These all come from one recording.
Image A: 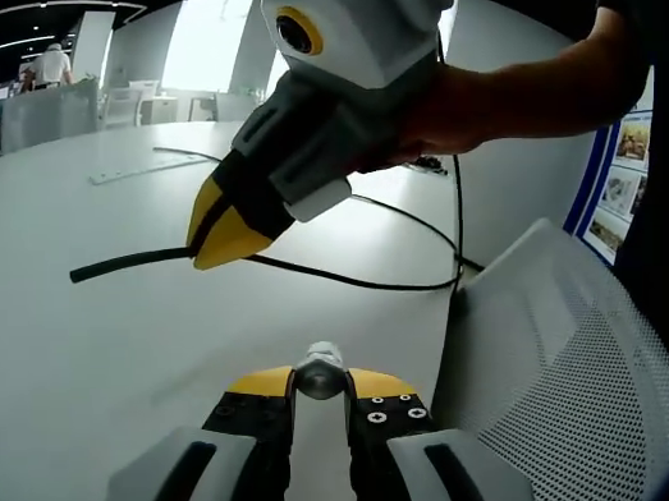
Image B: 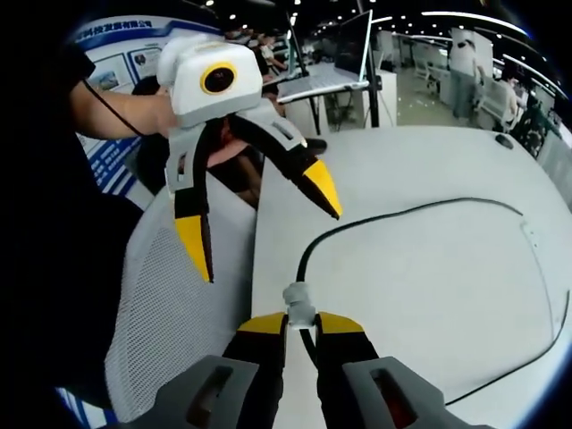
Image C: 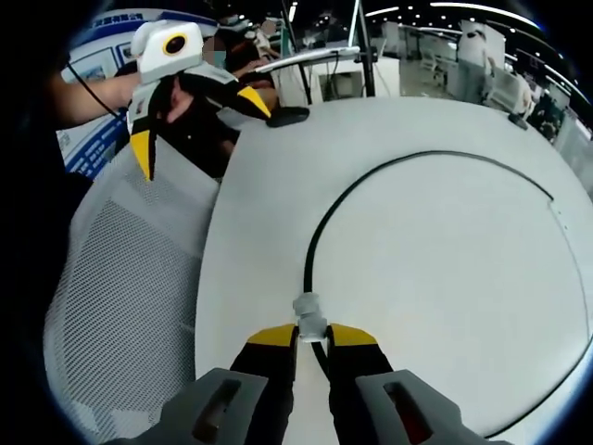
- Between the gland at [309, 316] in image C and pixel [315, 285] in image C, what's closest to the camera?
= gland at [309, 316] in image C
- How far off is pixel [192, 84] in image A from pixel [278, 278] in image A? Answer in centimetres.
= 459.7
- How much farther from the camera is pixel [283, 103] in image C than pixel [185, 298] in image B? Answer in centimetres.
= 122.6
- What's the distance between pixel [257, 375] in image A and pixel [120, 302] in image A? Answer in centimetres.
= 17.5
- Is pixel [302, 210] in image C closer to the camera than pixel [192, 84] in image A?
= yes
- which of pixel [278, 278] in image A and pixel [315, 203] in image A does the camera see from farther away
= pixel [278, 278] in image A
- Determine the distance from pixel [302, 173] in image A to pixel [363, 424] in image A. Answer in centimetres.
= 11.0
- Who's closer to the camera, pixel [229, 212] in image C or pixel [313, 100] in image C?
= pixel [229, 212] in image C
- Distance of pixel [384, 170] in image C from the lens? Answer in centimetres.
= 24.2
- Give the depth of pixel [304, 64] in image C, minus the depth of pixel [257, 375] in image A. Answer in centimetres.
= 26.9
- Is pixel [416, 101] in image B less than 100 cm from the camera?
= no
